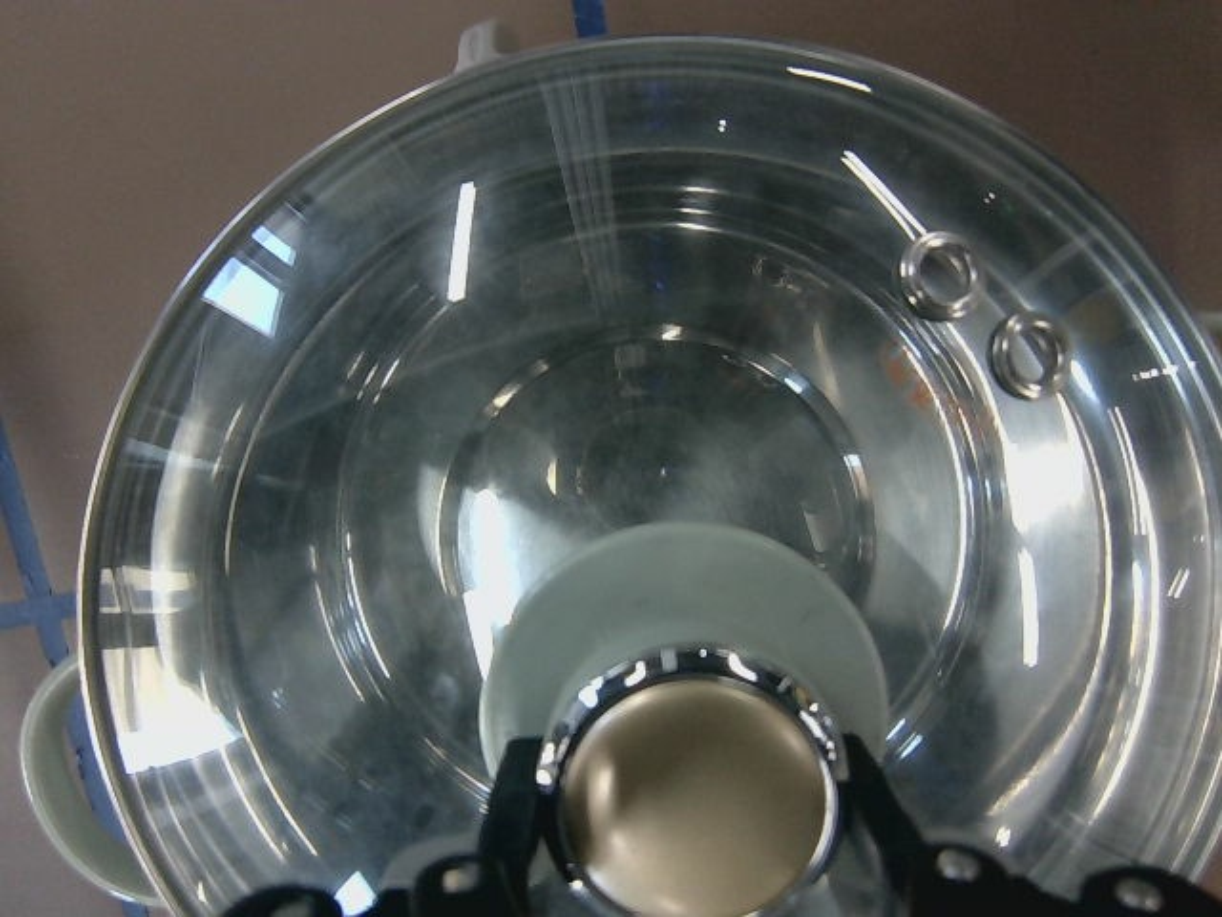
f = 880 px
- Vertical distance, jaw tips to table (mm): 161
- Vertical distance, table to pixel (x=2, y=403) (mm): 0
